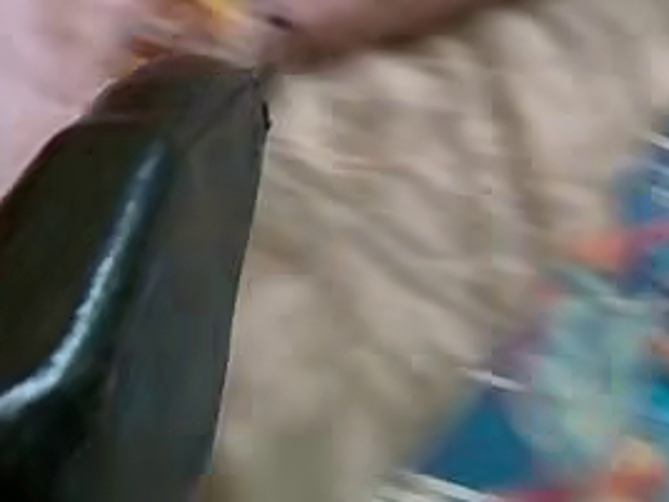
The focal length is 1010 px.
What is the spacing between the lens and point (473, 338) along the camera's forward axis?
0.329 meters

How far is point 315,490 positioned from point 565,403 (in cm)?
7.7

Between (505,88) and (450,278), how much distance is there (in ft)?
0.350

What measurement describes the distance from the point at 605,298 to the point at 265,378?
0.111 meters

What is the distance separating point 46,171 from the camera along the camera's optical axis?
0.073m

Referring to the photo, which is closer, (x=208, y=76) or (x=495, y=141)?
(x=208, y=76)

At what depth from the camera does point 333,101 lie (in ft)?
1.372

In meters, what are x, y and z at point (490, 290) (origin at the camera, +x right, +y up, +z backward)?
(0.053, -0.014, -0.341)

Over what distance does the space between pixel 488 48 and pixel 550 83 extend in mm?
36

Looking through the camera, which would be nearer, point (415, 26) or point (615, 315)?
point (615, 315)

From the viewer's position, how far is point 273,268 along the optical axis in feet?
1.175

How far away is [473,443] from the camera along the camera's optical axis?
0.932ft

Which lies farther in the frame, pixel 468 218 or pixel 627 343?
pixel 468 218

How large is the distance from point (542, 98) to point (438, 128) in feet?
0.154

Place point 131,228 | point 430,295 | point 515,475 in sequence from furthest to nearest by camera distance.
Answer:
point 430,295 → point 515,475 → point 131,228

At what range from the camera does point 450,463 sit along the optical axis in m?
0.281

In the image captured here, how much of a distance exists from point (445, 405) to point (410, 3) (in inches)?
7.86

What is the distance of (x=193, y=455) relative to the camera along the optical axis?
8.2cm

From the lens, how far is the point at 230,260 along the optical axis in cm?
9.2

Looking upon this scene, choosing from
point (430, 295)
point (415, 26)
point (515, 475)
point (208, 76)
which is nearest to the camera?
point (208, 76)

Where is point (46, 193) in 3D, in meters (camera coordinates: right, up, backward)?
(-0.019, 0.004, -0.071)

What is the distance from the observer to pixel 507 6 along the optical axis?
1.480ft

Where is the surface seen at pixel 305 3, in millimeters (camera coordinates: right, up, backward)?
(-13, 107, -432)
